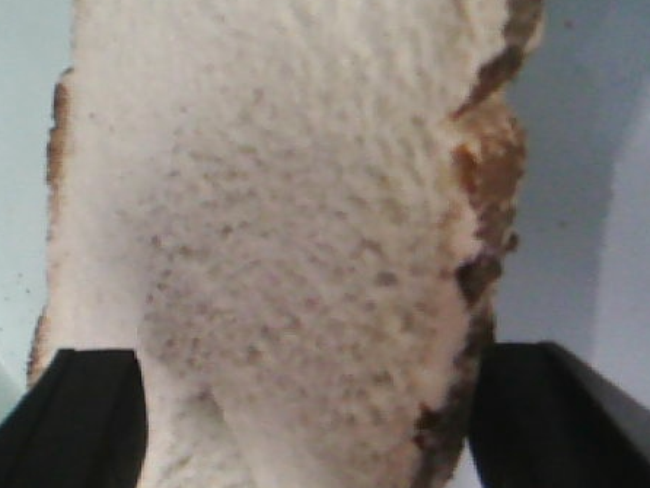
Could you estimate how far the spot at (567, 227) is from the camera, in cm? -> 14.0 cm or so.
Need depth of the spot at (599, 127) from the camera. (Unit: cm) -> Maybe 13.4 cm.
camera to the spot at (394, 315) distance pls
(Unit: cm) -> Depth: 11.3 cm.
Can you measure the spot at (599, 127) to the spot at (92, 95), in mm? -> I'd say 100 mm.
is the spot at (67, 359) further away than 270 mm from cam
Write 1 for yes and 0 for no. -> 0
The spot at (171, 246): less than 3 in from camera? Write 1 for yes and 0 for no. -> 0
